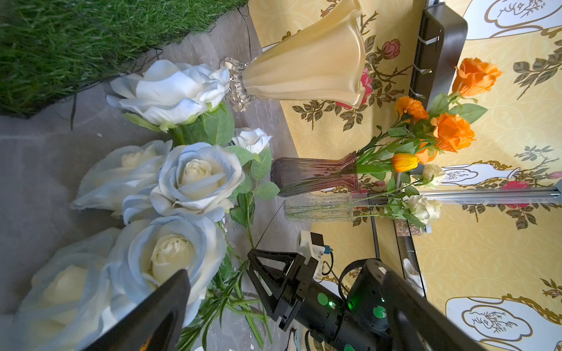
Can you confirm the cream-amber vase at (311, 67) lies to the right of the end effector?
Yes.

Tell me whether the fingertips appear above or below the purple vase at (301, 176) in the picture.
Below.

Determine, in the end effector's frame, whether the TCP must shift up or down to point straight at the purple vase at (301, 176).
down

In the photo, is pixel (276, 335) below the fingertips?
Yes.

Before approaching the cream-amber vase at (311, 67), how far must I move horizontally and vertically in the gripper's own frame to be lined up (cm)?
4.3 to the right / 8.4 up

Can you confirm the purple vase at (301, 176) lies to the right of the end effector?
Yes.

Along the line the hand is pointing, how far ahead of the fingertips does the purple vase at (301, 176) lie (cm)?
37.9

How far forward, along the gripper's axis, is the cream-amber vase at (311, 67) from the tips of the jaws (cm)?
25.8

